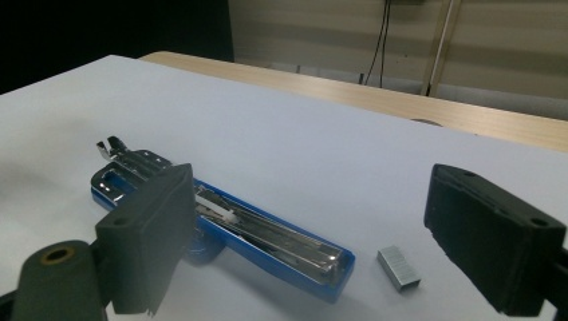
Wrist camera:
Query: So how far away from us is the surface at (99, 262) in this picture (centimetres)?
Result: approximately 6.1 centimetres
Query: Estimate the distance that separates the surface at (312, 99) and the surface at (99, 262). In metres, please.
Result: approximately 0.305 metres
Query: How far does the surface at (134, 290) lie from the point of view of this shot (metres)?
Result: approximately 0.062 metres
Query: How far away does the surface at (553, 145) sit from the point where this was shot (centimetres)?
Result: approximately 27.8 centimetres
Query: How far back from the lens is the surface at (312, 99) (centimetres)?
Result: approximately 34.2 centimetres
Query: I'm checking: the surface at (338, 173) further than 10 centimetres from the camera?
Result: yep
